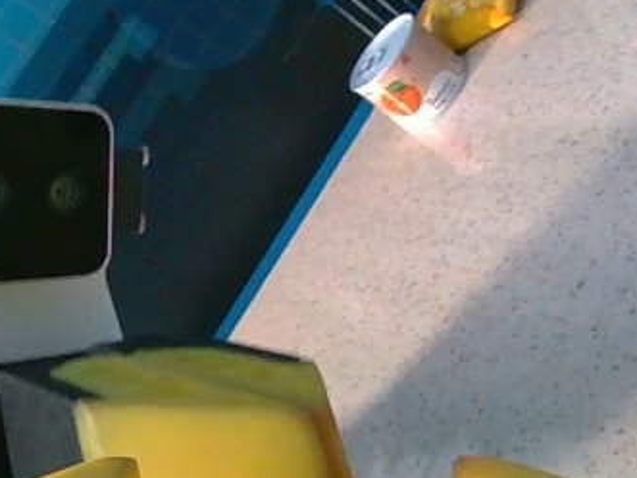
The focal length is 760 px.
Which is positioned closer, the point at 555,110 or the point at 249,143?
the point at 555,110

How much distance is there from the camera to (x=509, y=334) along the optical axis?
15.28 inches

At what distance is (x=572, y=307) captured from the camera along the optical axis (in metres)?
0.36

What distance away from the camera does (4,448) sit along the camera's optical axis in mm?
153

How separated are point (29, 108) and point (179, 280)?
0.62m

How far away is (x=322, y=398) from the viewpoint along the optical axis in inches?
4.78

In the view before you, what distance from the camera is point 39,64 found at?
700mm

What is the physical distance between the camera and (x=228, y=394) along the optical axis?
122mm

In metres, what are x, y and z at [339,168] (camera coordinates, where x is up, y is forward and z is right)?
(0.069, 0.733, 0.020)

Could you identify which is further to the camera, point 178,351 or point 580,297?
point 580,297

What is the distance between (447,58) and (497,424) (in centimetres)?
33.3

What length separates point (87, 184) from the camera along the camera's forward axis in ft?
0.58

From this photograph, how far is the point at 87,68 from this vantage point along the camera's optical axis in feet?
2.35

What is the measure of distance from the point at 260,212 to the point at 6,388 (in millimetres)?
656

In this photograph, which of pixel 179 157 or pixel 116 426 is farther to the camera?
pixel 179 157

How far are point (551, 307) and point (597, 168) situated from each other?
84 millimetres

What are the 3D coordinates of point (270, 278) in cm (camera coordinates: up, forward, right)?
(-3.7, 71.7, -4.6)

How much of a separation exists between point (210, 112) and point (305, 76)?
0.11 metres

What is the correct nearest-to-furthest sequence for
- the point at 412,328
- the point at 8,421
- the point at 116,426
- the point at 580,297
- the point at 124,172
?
the point at 116,426
the point at 8,421
the point at 124,172
the point at 580,297
the point at 412,328

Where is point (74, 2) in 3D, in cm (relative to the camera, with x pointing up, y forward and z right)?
(22.6, 70.4, -23.5)

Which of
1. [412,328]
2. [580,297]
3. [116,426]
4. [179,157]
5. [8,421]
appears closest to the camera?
[116,426]

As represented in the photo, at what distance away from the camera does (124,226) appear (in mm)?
193

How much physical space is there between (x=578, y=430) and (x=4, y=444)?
0.24 m
